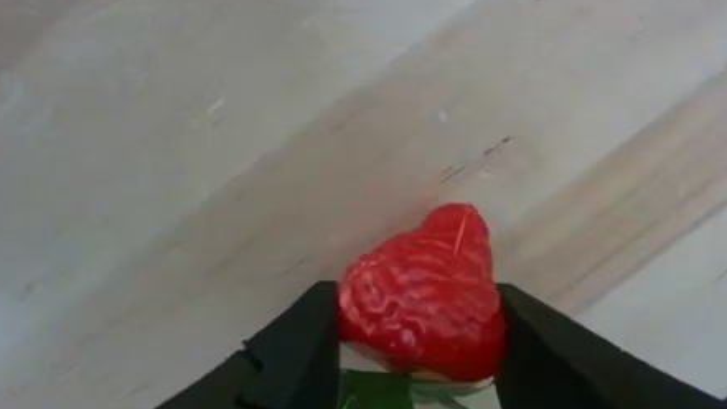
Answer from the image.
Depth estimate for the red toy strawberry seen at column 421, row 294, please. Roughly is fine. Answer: Estimated at 4 inches.
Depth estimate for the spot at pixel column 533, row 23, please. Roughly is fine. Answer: Estimated at 4 inches.
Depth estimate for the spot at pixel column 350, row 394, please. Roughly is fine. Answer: Estimated at 4 inches.
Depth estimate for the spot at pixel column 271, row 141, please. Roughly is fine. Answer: Estimated at 4 inches.
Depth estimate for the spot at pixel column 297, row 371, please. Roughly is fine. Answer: Estimated at 3 inches.
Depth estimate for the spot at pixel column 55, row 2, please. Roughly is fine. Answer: Estimated at 3 inches.
